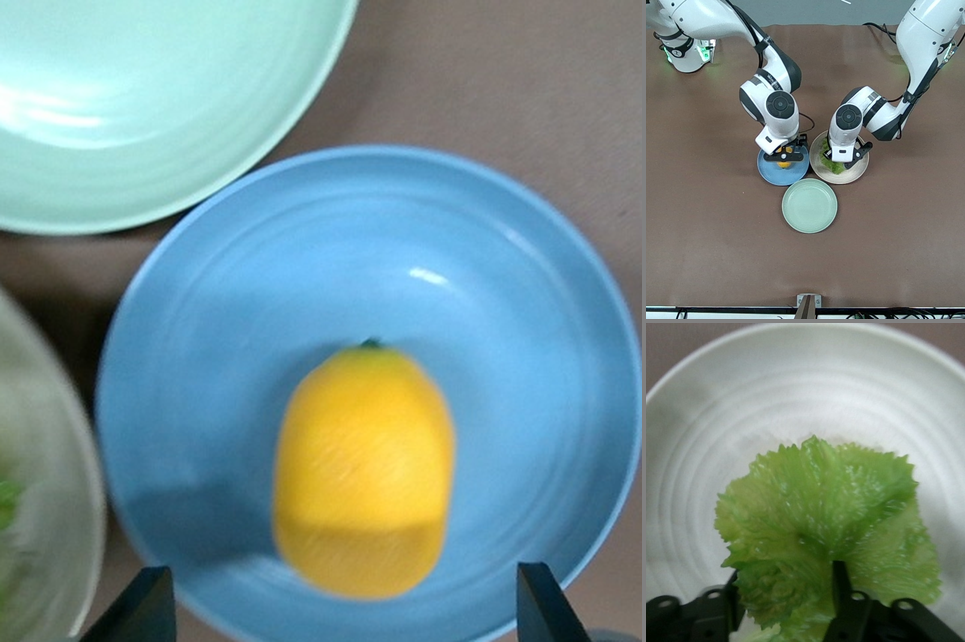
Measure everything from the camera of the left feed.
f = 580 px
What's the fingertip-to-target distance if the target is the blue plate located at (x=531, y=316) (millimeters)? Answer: Approximately 119 millimetres
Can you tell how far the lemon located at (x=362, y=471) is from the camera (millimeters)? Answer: Approximately 177 millimetres
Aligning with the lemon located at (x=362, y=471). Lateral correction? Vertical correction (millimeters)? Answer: Right by 5 millimetres, then up by 25 millimetres
